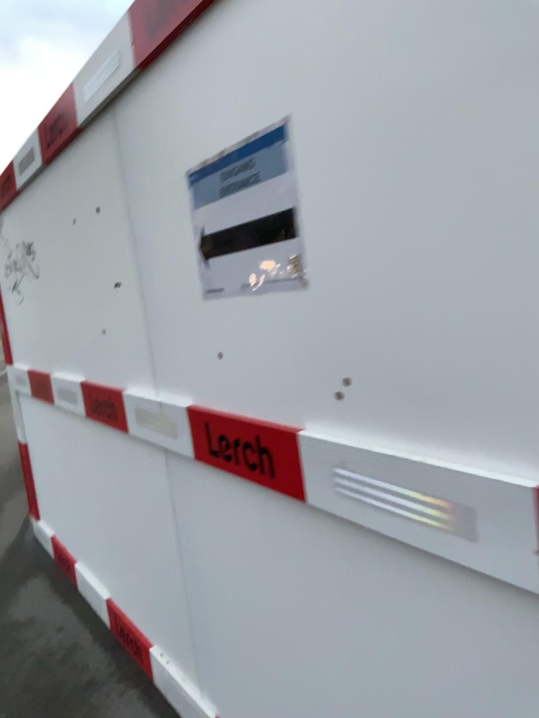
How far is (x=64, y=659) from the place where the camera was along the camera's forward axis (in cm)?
248

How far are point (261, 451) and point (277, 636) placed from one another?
484 mm

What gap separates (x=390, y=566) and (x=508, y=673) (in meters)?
0.24

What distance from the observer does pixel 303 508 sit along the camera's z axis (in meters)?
1.21

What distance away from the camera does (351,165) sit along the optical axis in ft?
3.08

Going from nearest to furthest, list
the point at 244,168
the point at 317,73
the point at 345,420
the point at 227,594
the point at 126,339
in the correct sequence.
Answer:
the point at 317,73 < the point at 345,420 < the point at 244,168 < the point at 227,594 < the point at 126,339

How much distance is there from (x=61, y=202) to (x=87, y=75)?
0.63 meters

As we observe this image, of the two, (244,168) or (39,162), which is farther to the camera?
(39,162)

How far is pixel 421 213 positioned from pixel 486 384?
25cm

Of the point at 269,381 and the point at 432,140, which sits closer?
the point at 432,140

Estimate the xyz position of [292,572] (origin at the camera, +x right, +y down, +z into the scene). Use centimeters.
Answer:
(5, 49, 132)

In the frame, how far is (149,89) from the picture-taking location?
59.4 inches

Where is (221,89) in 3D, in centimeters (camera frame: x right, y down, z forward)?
(-9, -53, 122)

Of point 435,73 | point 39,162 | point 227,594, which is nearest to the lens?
point 435,73

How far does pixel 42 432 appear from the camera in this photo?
11.2 ft

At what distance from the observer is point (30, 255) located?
9.69 feet

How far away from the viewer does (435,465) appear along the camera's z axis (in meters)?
0.87

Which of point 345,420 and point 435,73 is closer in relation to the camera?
point 435,73

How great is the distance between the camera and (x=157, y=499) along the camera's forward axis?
2016 millimetres

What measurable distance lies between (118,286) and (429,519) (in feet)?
4.41

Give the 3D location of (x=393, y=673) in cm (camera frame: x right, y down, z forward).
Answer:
(22, 57, 106)

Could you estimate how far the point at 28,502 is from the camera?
435 centimetres

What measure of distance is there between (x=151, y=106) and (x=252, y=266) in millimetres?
582
